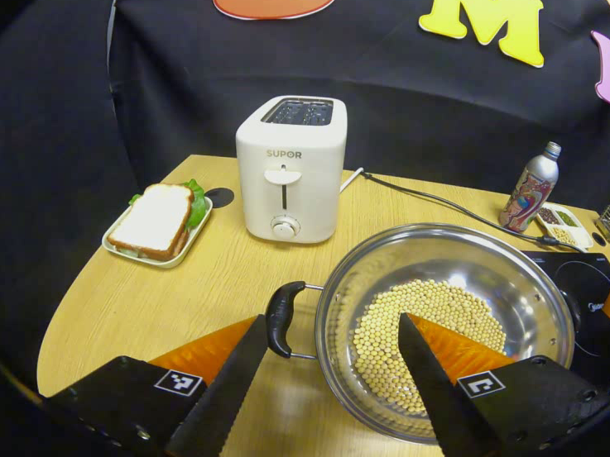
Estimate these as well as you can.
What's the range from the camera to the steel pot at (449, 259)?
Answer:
Approximately 10.3 in
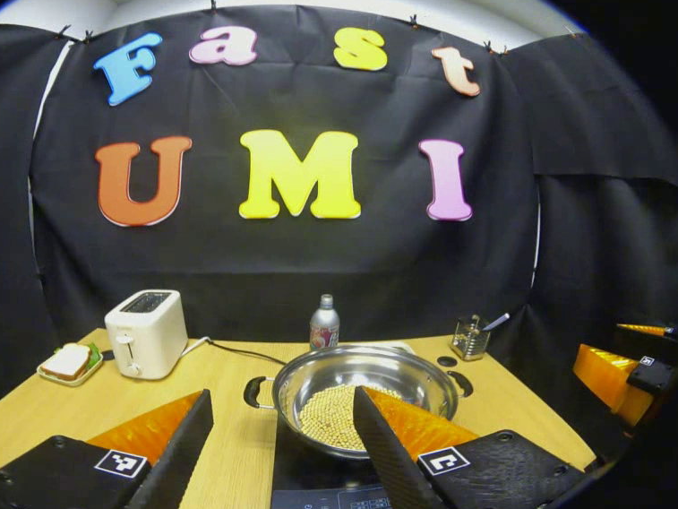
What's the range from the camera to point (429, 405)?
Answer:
Approximately 13.4 in
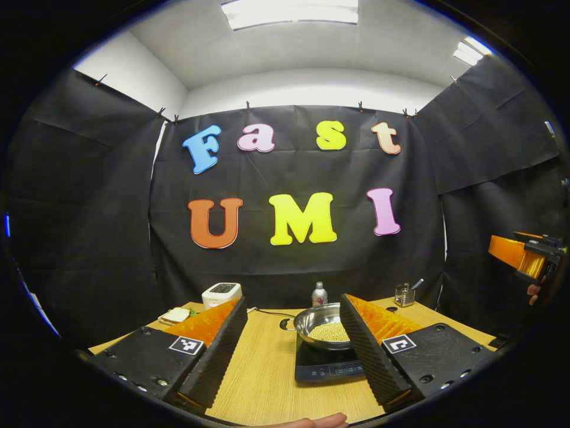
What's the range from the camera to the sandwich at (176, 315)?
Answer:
Approximately 21.6 in
